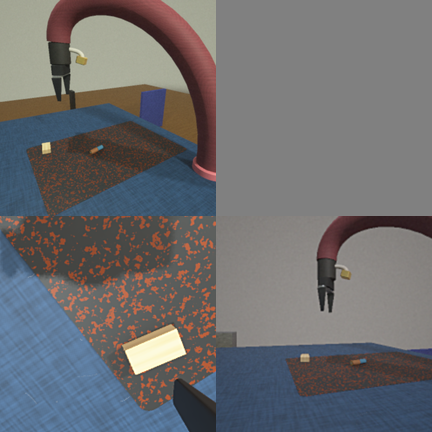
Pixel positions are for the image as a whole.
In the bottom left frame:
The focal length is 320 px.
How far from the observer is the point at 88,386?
31.0cm

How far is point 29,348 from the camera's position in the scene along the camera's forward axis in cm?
28.8

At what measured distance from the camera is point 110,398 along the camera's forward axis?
31.8cm

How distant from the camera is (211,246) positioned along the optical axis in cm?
28.8

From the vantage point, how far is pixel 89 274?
27.7 centimetres

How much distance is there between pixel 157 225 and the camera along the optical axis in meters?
0.275

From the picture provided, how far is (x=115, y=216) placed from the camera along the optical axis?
26.6 cm
